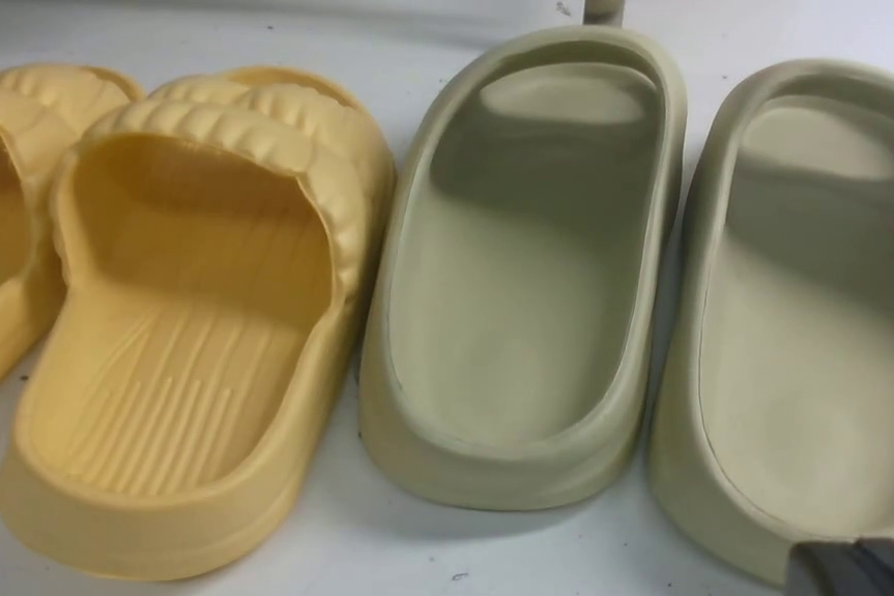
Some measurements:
[request] 4.2 cm wide hole, the yellow slides seen at 176,343 pass or not
It may not be in the frame, in which case answer 'none'.
[reply] no
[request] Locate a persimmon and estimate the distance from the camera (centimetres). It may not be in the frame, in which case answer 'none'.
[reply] none
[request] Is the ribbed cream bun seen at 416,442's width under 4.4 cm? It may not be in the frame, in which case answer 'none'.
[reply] none
[request] Find any beige clogs. Give the pixel, then the depth in centimetres. It may not be in the frame, in which case answer 'none'.
[reply] 828,311, 30.4 cm
